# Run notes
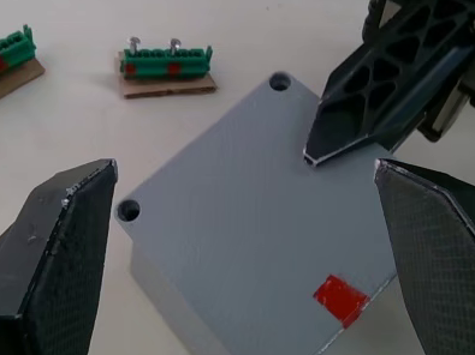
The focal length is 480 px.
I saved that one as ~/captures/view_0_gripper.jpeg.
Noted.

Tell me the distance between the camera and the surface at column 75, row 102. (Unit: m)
Approx. 0.232 m.
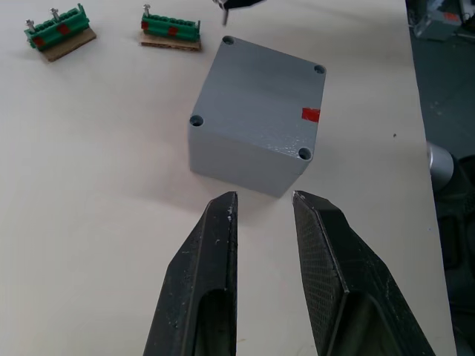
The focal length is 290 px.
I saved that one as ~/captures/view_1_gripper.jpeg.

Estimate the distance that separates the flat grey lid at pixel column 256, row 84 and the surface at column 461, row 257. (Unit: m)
Approx. 0.277 m.
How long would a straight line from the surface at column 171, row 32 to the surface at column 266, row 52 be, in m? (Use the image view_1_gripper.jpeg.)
Approx. 0.100 m.
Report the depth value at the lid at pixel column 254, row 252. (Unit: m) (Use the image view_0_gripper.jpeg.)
Approx. 0.141 m.
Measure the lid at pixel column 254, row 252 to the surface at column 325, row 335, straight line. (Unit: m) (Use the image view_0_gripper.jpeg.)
Approx. 0.029 m.
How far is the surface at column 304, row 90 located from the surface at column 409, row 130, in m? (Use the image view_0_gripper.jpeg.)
Approx. 0.035 m.
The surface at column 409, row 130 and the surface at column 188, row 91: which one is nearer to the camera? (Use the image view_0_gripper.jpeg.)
The surface at column 409, row 130.
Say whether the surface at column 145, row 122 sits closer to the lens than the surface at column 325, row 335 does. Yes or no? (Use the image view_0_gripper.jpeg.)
No.
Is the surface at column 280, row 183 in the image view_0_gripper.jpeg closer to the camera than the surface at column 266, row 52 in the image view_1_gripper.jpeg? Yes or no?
Yes.
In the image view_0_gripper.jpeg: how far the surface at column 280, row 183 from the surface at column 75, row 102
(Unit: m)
Approx. 0.133 m.
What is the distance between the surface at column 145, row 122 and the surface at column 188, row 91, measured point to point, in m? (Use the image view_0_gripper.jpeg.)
Approx. 0.030 m.
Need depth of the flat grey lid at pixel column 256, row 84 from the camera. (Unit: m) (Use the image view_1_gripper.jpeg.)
Approx. 0.179 m.
